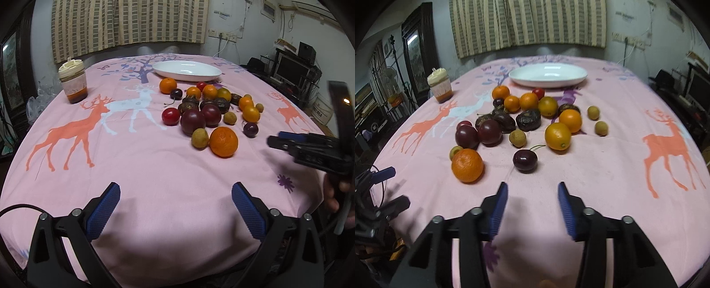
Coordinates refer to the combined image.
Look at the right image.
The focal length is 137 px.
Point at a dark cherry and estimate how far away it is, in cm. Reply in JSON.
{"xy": [525, 161], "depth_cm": 15.8}
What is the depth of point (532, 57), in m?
0.679
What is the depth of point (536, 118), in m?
0.221
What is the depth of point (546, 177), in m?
0.160
